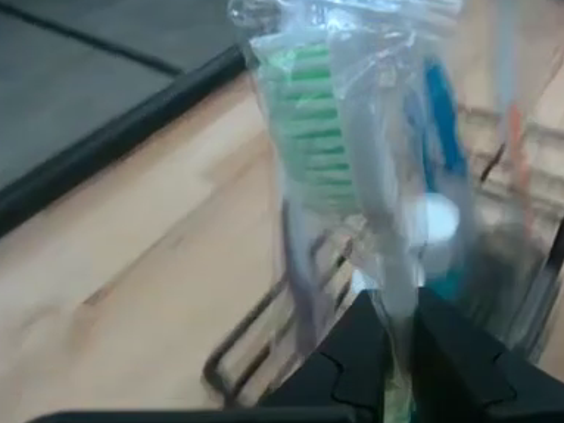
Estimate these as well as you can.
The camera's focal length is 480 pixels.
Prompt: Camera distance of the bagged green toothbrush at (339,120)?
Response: 65 mm.

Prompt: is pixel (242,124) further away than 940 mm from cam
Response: No.

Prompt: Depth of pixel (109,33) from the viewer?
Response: 2621 mm.

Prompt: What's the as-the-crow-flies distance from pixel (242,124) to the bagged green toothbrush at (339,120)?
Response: 340 mm.

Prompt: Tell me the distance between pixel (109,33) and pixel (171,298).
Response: 2654 mm.

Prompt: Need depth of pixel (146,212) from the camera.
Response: 341 mm.

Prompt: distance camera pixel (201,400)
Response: 238 mm.

